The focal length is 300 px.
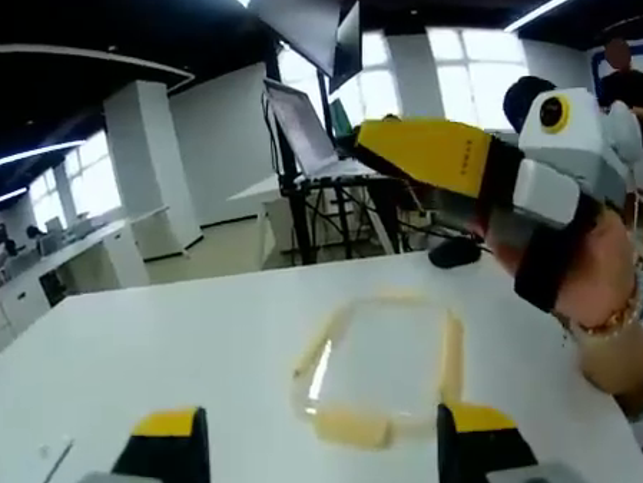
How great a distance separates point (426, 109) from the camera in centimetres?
402.9

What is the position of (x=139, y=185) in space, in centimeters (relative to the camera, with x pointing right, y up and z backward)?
(-240.7, 79.6, -346.0)

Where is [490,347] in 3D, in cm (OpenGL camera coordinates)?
(18.1, -10.9, -27.1)

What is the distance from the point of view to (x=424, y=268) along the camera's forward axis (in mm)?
477

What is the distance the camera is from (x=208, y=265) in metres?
2.947

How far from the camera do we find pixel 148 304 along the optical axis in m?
0.555

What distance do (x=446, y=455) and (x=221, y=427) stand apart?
0.239 metres

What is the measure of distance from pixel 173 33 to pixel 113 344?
3568mm

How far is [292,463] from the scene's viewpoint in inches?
7.60

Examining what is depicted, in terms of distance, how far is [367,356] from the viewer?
0.308m

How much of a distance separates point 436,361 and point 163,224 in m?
3.871

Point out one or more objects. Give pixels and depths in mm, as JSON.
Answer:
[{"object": "white table", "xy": [141, 386], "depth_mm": 306}, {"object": "storage box", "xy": [377, 379], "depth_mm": 271}]

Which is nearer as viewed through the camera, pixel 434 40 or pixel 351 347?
pixel 351 347

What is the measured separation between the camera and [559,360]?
0.219 metres

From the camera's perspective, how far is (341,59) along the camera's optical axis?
1.236 m

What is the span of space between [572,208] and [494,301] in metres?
0.293

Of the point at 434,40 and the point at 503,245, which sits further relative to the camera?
the point at 434,40

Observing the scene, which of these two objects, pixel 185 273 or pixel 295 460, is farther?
pixel 185 273
